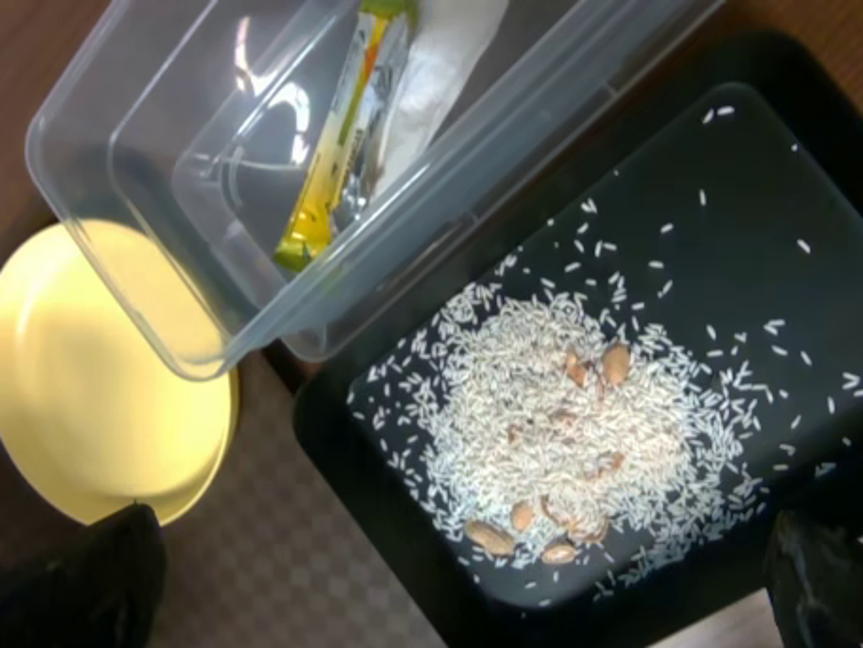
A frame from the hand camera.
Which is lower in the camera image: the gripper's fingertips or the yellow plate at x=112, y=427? the gripper's fingertips
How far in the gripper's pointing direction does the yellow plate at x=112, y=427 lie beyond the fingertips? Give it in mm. 250
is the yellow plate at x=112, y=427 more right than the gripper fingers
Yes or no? no
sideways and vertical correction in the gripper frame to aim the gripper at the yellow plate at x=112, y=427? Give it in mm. left 217 / down 138
